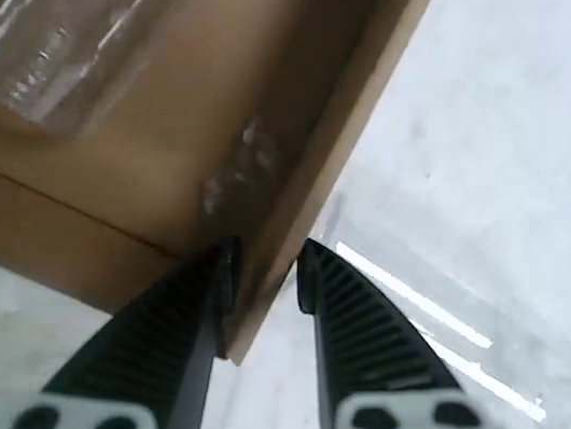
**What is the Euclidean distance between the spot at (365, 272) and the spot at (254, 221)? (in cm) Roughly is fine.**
4 cm

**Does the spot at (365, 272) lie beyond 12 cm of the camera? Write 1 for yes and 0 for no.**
1

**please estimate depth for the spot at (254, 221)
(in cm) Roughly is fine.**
16 cm

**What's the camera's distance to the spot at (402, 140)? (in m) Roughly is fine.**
0.17 m

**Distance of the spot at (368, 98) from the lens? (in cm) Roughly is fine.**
12 cm

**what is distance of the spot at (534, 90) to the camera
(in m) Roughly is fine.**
0.16 m

